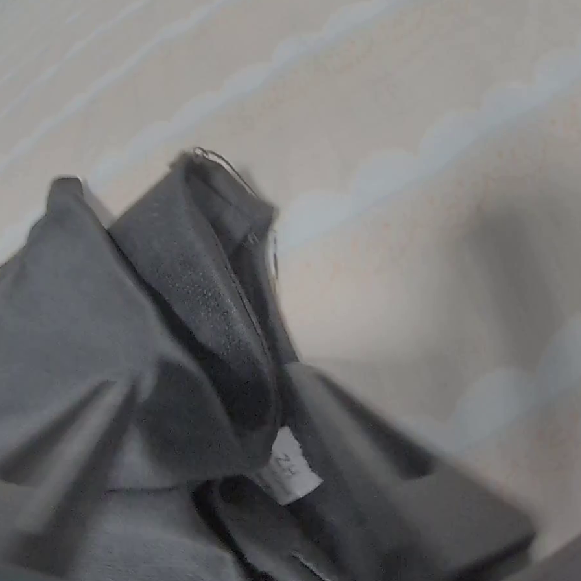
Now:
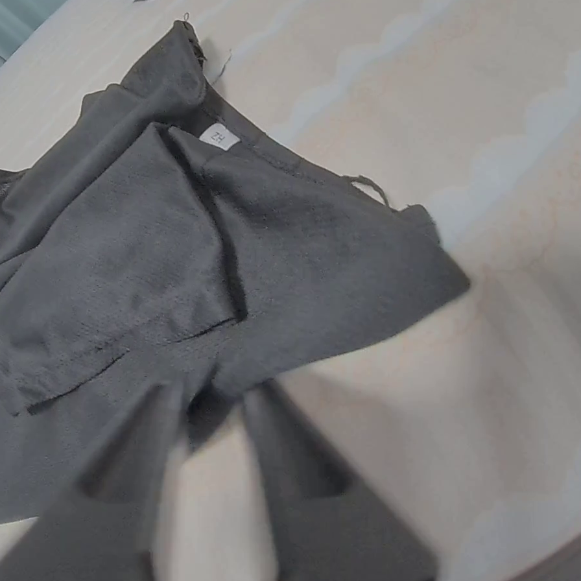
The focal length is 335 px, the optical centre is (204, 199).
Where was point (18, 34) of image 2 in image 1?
out of view
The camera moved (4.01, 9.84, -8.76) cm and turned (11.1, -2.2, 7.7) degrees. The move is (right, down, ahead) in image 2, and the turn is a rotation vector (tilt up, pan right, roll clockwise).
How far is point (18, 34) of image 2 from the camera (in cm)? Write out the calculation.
In image 1: out of view, so can't triangulate
Depth: about 135.2 cm
